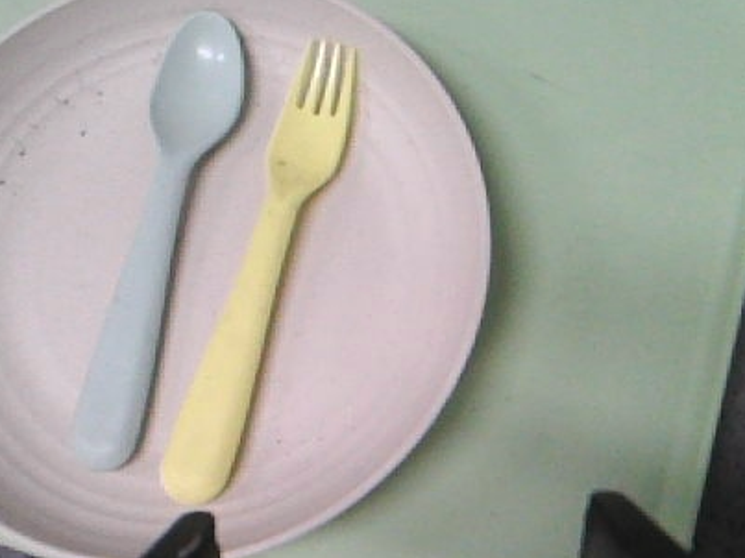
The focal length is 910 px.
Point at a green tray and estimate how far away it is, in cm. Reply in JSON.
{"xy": [612, 52], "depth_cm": 32.3}
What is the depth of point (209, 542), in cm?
10.3
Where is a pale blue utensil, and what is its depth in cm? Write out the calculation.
Pixel: (198, 95)
Edges: (84, 462), (222, 17)
Span in the image = √((222 − 84)² + (462 − 17)²) = 466 px
Real span ≈ 15.8 cm
Distance = focal length × real span ÷ span in the image = 910 × 15.8 ÷ 466 = 30.9 cm
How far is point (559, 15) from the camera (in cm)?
32.8
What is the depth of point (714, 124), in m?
0.313
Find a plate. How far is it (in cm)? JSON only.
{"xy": [17, 191], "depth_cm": 31.7}
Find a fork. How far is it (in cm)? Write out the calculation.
Pixel: (309, 141)
Edges: (183, 501), (343, 44)
Span in the image = √((343 − 183)² + (501 − 44)²) = 484 px
Real span ≈ 16.3 cm
Distance = focal length × real span ÷ span in the image = 910 × 16.3 ÷ 484 = 30.6 cm
